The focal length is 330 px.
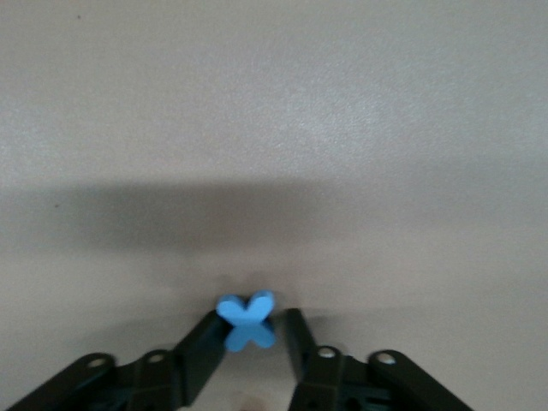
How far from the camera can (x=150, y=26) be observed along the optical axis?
136 millimetres

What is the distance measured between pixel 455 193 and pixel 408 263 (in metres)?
0.039

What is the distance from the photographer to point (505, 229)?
0.154 m

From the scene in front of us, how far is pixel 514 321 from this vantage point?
0.159 metres

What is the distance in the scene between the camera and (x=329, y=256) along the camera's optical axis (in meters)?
0.151

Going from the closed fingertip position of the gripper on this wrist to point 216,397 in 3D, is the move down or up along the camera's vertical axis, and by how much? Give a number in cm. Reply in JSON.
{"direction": "down", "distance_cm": 3.1}

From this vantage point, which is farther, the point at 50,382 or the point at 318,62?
the point at 318,62

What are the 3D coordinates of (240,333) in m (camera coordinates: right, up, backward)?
(-0.016, -0.055, -0.144)

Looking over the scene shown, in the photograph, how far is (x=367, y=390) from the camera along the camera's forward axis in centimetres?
10.3

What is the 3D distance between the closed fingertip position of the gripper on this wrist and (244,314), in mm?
26

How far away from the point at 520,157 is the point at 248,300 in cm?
14.0

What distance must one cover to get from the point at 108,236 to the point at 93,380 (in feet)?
0.203

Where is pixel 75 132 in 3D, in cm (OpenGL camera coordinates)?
(-8.5, 3.2, -13.9)

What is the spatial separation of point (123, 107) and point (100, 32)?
3.1 centimetres

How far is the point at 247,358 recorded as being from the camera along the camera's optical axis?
0.156 m

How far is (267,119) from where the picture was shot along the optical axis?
0.142 m

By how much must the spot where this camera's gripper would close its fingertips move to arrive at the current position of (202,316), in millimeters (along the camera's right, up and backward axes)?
(-23, 10, 12)

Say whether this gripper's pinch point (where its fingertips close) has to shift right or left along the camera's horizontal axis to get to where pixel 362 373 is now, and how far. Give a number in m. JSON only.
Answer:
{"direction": "right", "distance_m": 0.040}

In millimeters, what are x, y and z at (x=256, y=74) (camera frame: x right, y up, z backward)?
(-8, 56, -140)

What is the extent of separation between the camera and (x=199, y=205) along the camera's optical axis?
5.72 inches

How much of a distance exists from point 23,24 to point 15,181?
6.4cm

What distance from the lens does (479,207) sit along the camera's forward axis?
5.98 inches

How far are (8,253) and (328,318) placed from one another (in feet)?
0.477

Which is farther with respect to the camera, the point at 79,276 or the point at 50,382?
the point at 79,276

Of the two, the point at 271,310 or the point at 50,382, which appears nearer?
the point at 50,382
